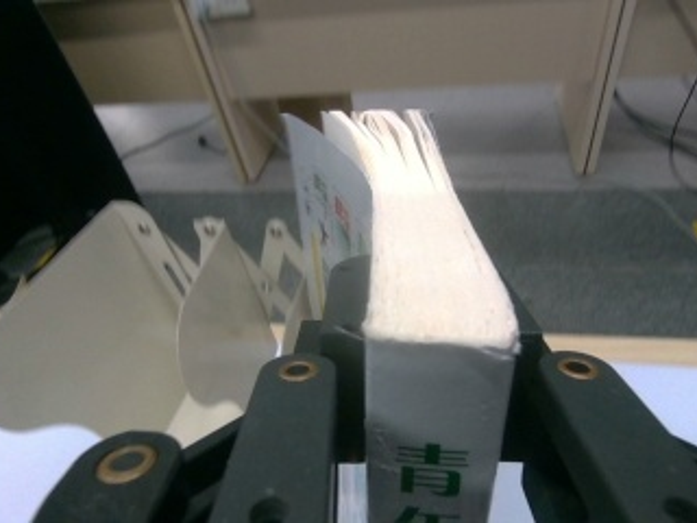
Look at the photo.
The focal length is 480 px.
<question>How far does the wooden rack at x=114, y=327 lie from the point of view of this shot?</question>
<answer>approx. 323mm</answer>
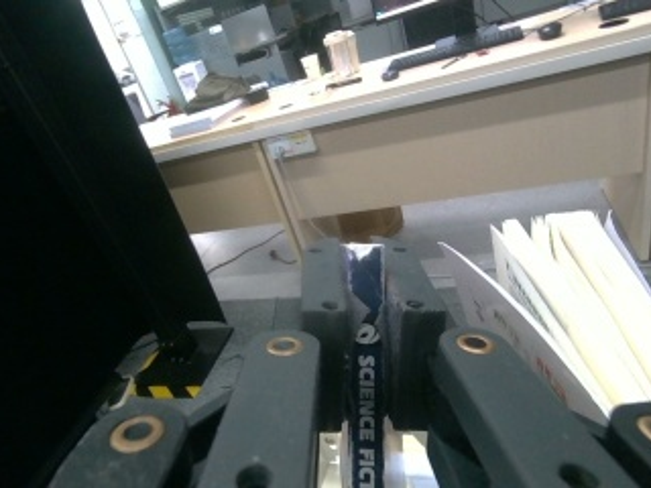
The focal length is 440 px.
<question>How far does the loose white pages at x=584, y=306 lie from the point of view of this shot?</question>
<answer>approx. 167mm</answer>
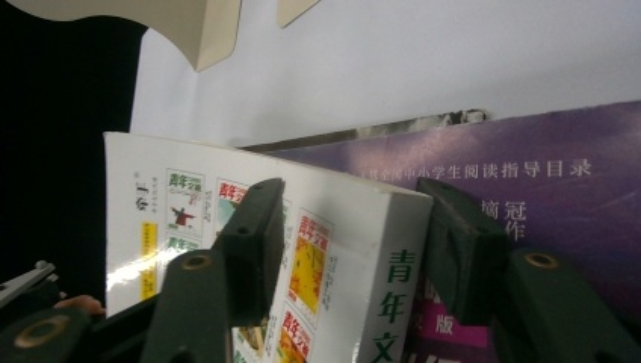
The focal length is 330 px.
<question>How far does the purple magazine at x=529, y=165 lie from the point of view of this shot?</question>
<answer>approx. 87mm</answer>
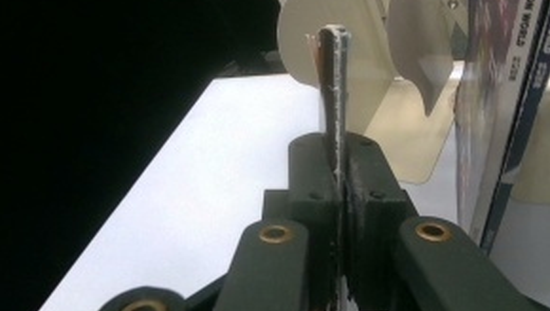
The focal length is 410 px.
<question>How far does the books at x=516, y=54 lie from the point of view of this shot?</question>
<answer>approx. 148mm</answer>
